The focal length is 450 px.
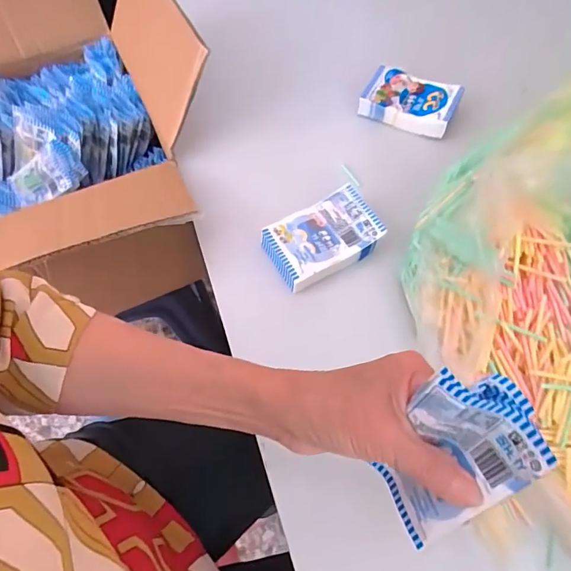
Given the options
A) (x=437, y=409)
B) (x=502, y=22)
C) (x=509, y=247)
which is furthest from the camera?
(x=502, y=22)

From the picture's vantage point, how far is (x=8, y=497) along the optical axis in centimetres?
21.8

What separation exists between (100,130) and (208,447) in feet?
1.39

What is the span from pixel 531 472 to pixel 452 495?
42 mm

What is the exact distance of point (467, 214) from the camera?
409mm

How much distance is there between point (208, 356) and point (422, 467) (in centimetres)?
14.0

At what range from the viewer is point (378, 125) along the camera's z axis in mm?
550

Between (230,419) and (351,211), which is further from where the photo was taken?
(351,211)

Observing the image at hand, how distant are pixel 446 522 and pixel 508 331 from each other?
0.625ft

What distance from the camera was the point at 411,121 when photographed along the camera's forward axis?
52.9 centimetres

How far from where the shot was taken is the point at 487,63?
3.815ft

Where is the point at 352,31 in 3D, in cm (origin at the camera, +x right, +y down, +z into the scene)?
(17.3, -66.1, 117.7)

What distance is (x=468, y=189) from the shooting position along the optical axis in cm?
40.8

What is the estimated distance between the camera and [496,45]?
112.6 centimetres

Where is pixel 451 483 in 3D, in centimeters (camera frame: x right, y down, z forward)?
(8.6, 10.2, 23.3)

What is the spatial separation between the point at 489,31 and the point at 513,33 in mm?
56

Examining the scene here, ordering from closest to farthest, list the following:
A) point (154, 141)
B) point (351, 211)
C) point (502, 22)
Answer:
point (351, 211)
point (154, 141)
point (502, 22)

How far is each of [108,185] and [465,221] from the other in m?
0.37

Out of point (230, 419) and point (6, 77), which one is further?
point (6, 77)

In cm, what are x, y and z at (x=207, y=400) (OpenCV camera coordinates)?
(-4.8, 7.1, 27.7)

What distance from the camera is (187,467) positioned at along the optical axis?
50.5 centimetres

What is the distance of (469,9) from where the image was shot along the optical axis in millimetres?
1089

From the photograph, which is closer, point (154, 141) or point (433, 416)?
point (433, 416)
